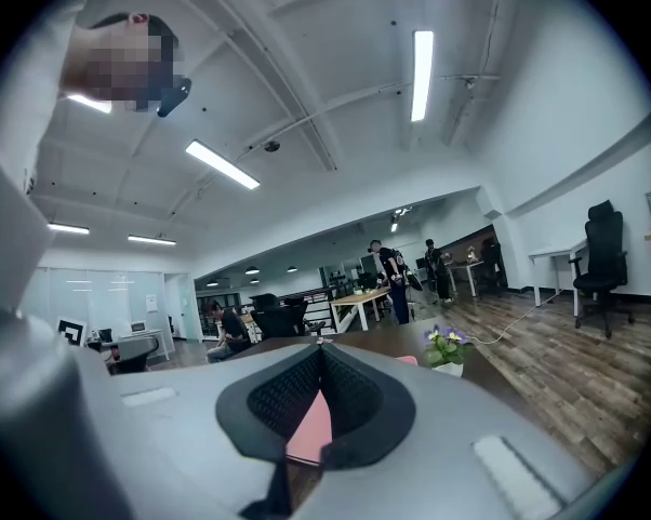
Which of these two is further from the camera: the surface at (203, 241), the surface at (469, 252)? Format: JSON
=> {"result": "surface at (203, 241)"}
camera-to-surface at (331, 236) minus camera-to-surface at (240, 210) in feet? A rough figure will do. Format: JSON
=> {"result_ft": 4}
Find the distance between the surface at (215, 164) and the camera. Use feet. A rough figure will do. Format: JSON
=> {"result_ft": 5}
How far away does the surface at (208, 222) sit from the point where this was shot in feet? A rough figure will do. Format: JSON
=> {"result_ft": 13}
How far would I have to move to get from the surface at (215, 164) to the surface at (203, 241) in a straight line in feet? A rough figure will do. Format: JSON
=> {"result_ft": 12}
